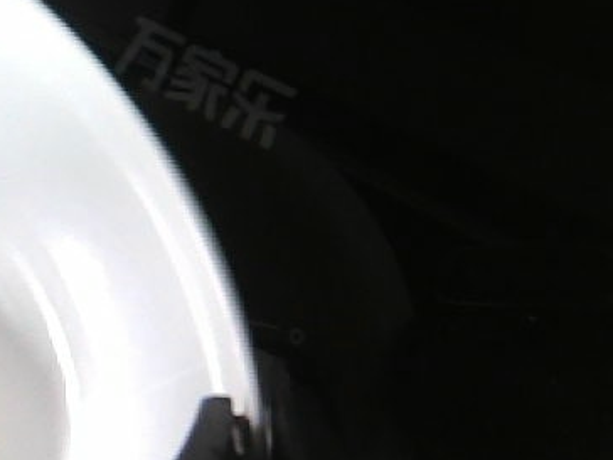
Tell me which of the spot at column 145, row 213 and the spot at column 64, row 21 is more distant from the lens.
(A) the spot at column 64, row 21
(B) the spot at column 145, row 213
(A)
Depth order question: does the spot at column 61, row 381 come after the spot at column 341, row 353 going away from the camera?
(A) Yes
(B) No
(B)
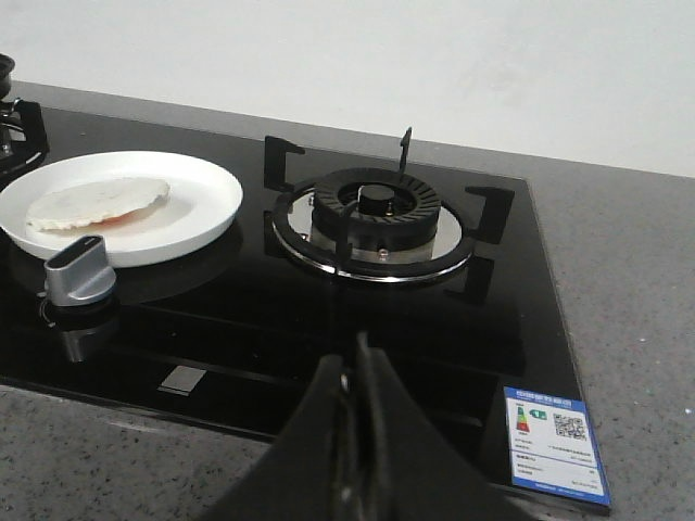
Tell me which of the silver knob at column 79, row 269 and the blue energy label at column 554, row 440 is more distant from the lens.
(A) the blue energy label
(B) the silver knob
(B)
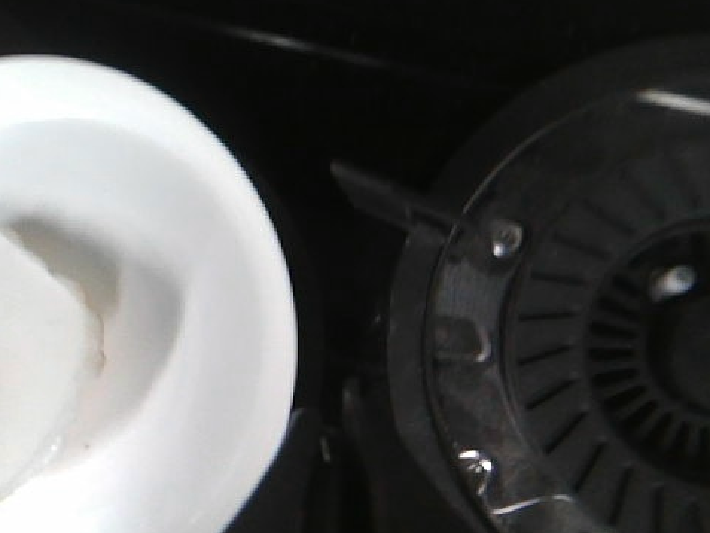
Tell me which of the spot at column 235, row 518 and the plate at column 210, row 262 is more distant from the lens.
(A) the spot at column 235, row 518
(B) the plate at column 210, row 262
(B)
